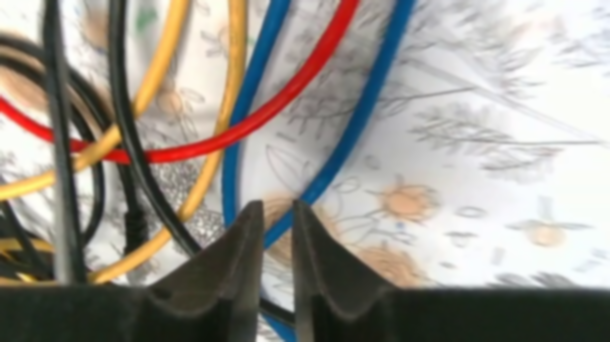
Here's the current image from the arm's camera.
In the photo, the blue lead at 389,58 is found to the right of the gripper.
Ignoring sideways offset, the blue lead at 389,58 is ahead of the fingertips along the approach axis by 35 mm.
